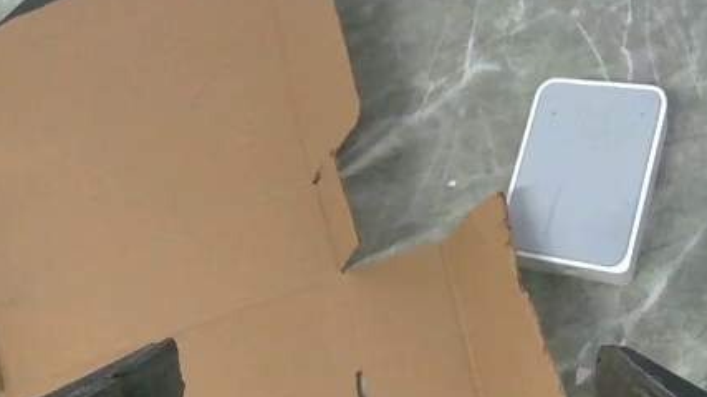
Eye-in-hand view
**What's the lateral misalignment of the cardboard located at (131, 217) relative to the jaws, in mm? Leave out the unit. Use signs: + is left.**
185

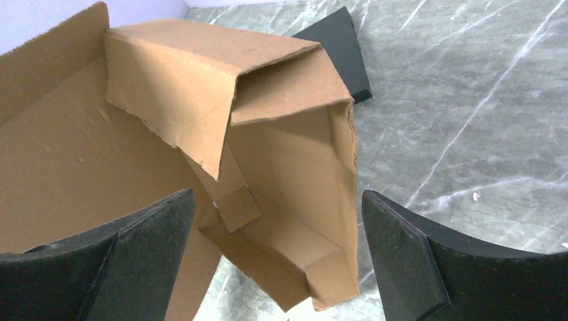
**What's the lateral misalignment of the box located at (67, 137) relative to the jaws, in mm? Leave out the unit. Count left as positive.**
165

